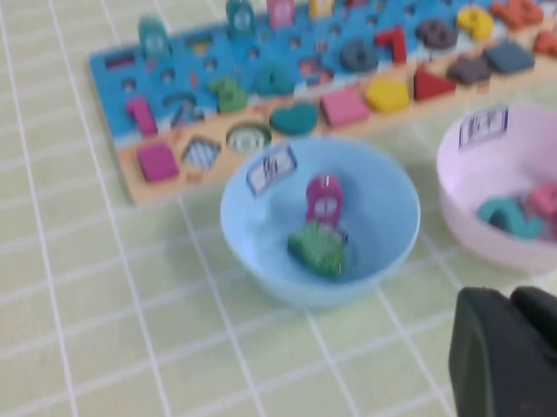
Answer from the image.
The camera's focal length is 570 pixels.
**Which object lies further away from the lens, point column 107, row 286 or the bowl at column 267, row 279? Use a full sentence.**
In this photo, of point column 107, row 286 and the bowl at column 267, row 279, the more distant one is point column 107, row 286.

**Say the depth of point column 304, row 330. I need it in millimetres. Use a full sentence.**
Point column 304, row 330 appears at a camera distance of 343 mm.

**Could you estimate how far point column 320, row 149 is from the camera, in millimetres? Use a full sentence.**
The distance from the camera to point column 320, row 149 is 381 mm.

